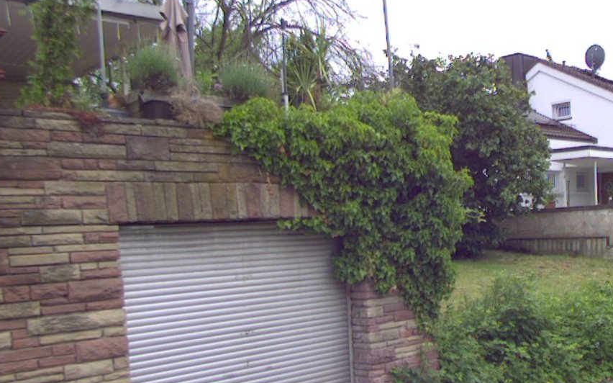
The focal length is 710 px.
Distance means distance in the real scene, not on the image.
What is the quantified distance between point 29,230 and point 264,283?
7.18 ft

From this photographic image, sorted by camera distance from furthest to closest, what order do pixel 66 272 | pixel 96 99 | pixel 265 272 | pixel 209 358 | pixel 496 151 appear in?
pixel 496 151
pixel 265 272
pixel 209 358
pixel 96 99
pixel 66 272

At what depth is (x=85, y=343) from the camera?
5372mm

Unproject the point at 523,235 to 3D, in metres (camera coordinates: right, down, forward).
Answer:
(6.11, 1.18, 19.60)

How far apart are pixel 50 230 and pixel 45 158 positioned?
504 mm

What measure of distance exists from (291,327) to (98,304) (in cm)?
202

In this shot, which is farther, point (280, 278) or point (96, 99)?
point (280, 278)

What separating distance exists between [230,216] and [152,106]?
3.52ft

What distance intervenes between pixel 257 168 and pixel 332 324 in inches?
70.1

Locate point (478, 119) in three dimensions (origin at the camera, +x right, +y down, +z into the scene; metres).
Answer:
(4.07, -1.64, 16.77)

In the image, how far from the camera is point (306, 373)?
273 inches

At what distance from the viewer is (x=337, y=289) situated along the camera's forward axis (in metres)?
7.27

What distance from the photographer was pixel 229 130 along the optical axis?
252 inches

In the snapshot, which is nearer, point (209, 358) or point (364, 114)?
point (209, 358)

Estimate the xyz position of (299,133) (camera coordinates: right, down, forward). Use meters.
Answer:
(-0.05, -0.50, 6.66)

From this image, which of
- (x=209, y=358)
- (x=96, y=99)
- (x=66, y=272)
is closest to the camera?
(x=66, y=272)

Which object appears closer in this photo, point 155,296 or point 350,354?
point 155,296

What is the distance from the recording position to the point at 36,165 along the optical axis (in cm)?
535

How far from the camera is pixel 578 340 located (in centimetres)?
893

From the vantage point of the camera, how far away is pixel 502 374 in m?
7.91

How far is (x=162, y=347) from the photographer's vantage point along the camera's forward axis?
6.04 m

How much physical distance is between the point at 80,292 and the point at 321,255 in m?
2.55

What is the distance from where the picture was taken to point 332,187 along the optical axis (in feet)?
22.7
